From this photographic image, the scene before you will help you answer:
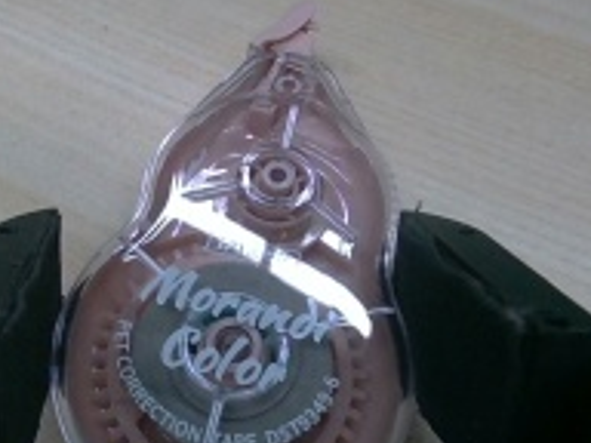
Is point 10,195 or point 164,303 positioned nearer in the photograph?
point 164,303

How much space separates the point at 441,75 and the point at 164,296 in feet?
0.286

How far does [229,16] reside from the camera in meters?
0.144

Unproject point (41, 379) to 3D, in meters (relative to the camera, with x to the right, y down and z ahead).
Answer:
(-0.031, 0.019, 0.077)

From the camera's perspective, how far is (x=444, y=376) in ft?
0.271

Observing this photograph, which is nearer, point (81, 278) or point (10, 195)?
point (81, 278)

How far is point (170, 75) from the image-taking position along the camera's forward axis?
0.136 m

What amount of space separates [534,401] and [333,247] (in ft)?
0.101

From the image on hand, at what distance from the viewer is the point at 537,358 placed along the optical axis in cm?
7.0

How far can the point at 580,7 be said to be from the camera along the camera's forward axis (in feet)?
0.513

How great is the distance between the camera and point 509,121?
0.462 ft

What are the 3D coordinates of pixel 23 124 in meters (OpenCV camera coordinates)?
(-0.054, -0.019, 0.126)

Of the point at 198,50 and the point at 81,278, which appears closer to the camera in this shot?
the point at 81,278

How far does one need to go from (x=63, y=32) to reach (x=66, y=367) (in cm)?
8.5

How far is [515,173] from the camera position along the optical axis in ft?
0.447

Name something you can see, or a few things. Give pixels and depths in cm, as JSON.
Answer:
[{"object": "pink correction tape dispenser", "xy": [241, 343], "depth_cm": 7.9}]

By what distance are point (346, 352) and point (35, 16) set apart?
0.336 ft

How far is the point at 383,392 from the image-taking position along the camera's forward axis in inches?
3.36
